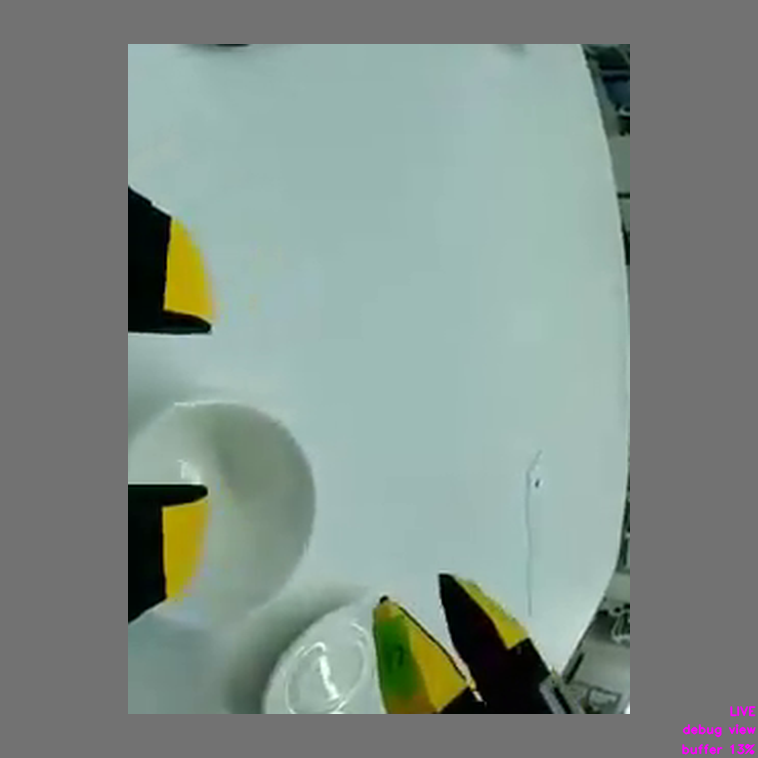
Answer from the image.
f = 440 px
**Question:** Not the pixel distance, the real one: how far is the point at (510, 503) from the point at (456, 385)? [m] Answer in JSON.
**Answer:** {"answer_m": 0.190}

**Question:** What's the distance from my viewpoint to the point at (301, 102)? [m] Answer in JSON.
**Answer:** {"answer_m": 0.235}

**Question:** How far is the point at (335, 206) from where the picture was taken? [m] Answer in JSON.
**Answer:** {"answer_m": 0.265}

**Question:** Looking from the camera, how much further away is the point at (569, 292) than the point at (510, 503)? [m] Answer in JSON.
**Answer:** {"answer_m": 0.096}

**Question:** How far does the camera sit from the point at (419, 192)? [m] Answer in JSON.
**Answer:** {"answer_m": 0.322}

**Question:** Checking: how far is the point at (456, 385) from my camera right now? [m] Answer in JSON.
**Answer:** {"answer_m": 0.376}

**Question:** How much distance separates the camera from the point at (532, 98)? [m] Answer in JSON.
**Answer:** {"answer_m": 0.475}

